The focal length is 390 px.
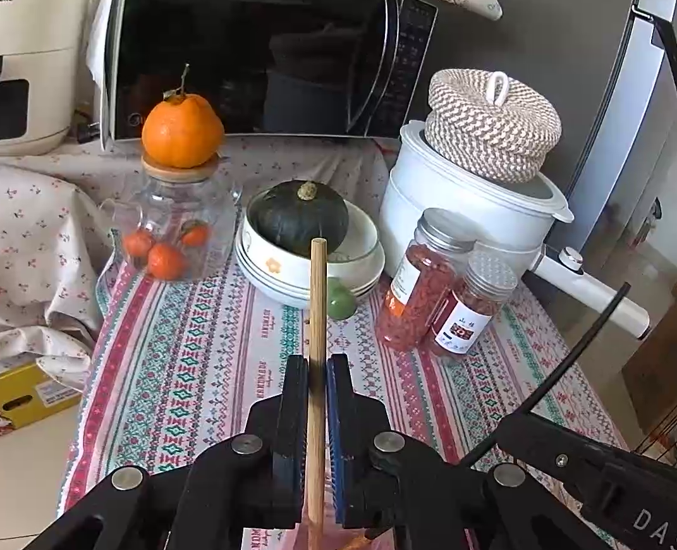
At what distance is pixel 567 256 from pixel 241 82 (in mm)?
477

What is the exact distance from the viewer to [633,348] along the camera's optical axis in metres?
1.18

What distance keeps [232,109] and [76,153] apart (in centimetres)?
21.6

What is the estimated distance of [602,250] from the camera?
2.421 ft

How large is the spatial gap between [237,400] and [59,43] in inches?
18.35

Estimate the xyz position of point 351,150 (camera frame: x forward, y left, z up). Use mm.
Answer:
(640, -23, 213)

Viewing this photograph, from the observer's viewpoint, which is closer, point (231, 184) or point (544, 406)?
point (544, 406)

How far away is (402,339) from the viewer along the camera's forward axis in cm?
40.8

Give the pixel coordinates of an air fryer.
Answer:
(0,43)

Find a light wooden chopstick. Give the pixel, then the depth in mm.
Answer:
(316, 321), 135 mm

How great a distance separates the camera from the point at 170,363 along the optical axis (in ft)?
1.05

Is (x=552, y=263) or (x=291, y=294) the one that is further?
(x=552, y=263)

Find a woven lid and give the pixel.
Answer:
(494, 127)

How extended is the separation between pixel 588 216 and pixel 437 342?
0.38m

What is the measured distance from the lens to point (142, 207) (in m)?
0.35

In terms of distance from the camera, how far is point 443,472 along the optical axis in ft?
0.23

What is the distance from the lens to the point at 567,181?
0.57 meters

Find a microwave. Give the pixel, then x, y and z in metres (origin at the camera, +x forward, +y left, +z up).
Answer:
(267, 31), at (0.400, 0.084, 0.296)

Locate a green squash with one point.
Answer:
[304,232]

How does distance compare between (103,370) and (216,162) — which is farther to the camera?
(216,162)

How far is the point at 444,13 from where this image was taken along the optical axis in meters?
0.67

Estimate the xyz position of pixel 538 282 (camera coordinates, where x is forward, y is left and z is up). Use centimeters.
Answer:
(65.5, -37.2, -1.5)
